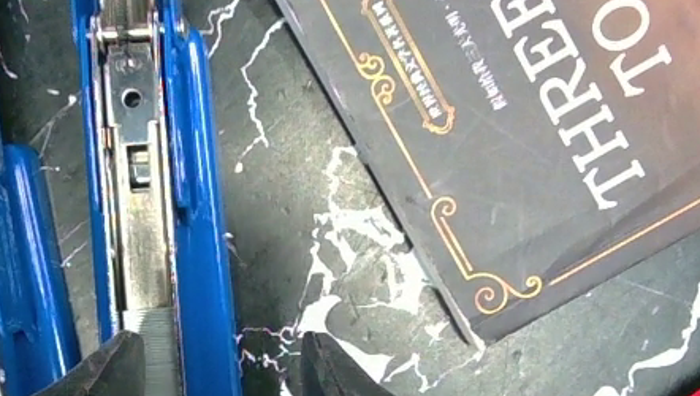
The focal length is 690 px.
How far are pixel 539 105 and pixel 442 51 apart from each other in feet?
0.089

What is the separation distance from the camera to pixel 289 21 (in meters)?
0.178

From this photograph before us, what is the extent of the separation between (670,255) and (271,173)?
0.107 metres

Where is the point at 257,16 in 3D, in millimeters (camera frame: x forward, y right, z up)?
(182, -25, 47)

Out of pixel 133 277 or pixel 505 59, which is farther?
pixel 505 59

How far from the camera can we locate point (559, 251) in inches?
7.03

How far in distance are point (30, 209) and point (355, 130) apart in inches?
3.32

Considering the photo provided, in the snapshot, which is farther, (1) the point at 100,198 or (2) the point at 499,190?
(2) the point at 499,190

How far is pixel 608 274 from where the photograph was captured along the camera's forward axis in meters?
0.180

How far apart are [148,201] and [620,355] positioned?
129 mm

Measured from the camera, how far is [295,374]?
17.9 cm

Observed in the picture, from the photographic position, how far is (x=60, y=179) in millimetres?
175

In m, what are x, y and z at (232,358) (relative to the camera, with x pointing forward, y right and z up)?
(0.170, -0.030, -0.041)

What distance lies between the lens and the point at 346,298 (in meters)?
0.182

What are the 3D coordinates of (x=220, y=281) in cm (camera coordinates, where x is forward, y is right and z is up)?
(17.0, -3.3, -2.1)

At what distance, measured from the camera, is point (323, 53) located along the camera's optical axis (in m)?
0.172

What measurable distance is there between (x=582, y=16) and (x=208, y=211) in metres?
0.103

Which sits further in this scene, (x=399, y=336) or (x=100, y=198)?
(x=399, y=336)

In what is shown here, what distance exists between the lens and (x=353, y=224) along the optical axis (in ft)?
0.600

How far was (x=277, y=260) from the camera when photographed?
180mm

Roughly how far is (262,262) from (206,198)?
2.3 cm
